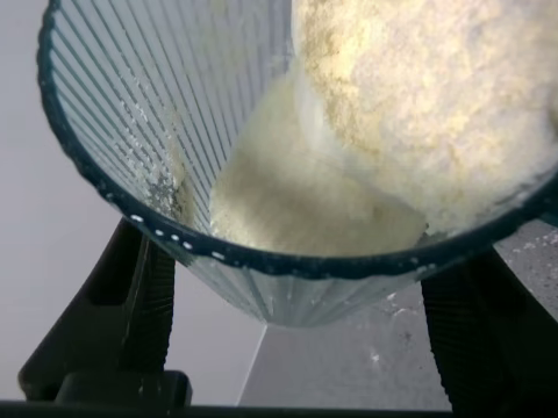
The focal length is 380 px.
The camera is separated from point (56, 225) by 57.2 cm.
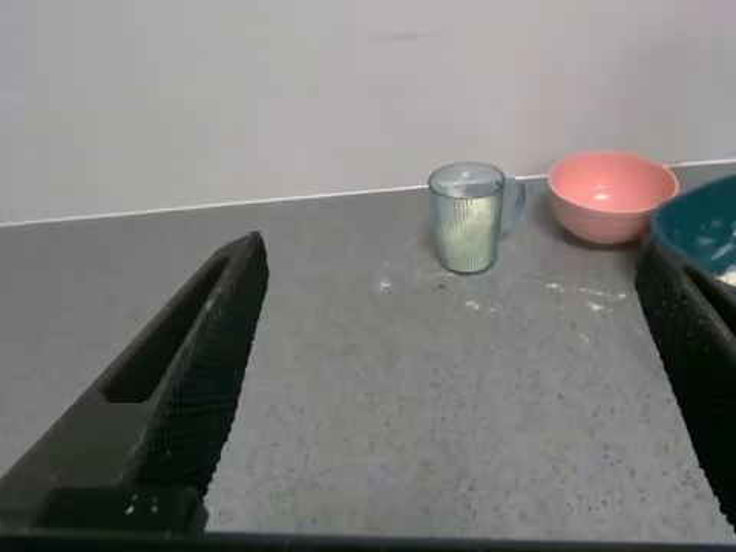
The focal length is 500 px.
The camera is separated from point (285, 382) by 49.8 cm.
